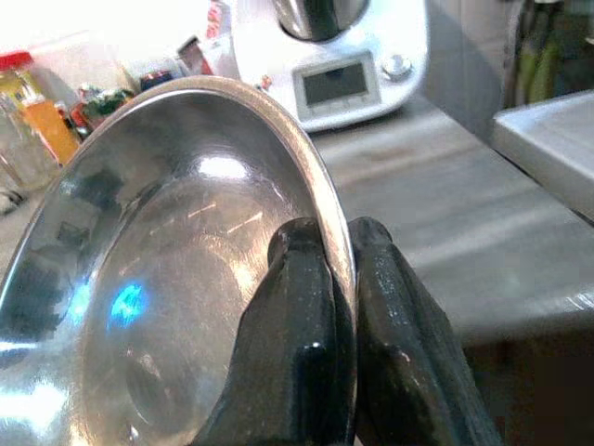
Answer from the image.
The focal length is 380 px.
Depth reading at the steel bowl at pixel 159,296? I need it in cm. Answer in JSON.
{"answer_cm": 15.3}
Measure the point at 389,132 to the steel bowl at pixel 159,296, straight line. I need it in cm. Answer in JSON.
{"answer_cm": 41.5}
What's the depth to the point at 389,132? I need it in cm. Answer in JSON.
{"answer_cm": 49.9}
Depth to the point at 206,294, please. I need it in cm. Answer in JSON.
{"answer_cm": 13.8}
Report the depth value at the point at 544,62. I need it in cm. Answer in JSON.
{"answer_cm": 64.7}
